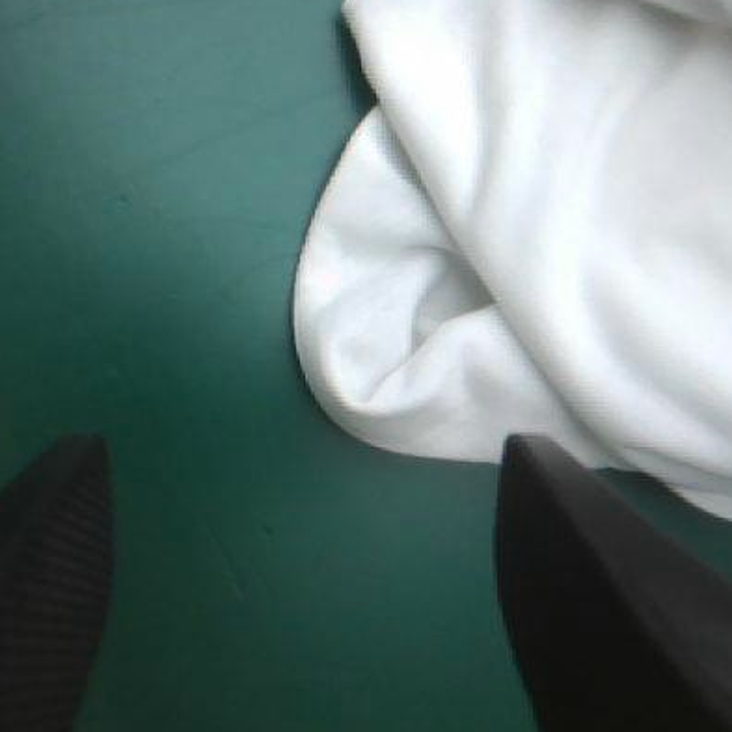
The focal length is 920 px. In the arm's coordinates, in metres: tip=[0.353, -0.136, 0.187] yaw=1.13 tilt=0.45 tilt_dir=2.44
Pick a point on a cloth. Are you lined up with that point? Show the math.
Cloth: at (611, 220)
Going straight down, the gripper lands at: (259, 418)
Offset right in the picture ~ 0.078 m
Offset up in the picture ~ 0.044 m
Picture right, in the arm's axes = (cos(yaw), sin(yaw)) = (cos(1.13), sin(1.13)) = (0.427, 0.904)
Picture up, in the arm's axes = (-sin(yaw), cos(yaw)) = (-0.904, 0.427)
Move = offset right * picture right + offset up * picture up = 0.078 * (0.427, 0.904) + 0.044 * (-0.904, 0.427) = (-0.006, 0.089) m
Target = tip + move = (0.353, -0.136) + (-0.006, 0.089) = (0.347, -0.047) m
Distance to move = sqrt((-0.006)**2 + 0.089**2) = 0.089 m
Lined up (within 0.02 m)? 0.089 >= 0.02, so no
